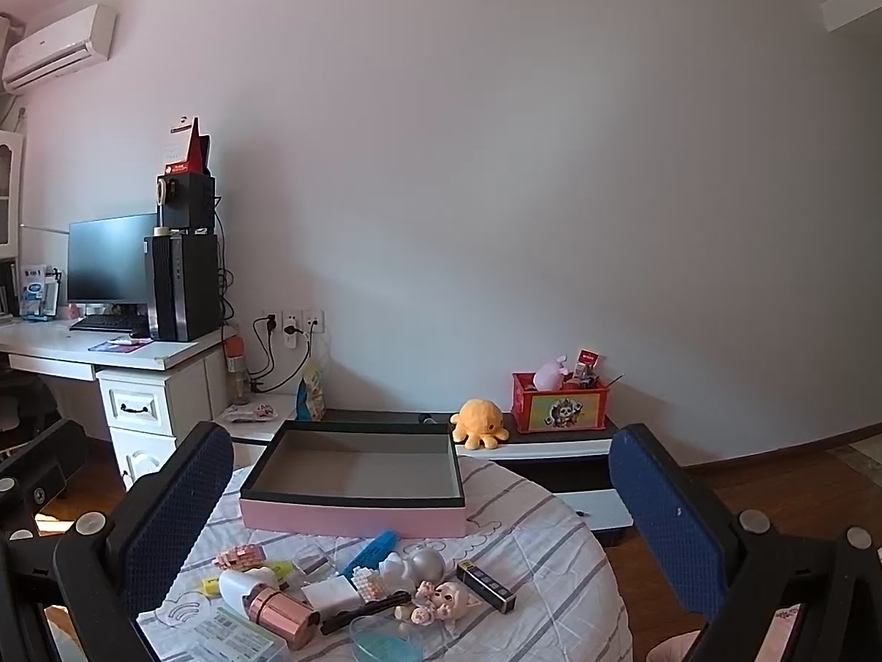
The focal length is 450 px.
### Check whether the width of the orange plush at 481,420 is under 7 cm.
no

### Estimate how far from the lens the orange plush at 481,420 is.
142.5 cm

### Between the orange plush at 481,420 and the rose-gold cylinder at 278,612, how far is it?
116.5 cm

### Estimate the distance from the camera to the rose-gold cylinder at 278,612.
31.4 cm

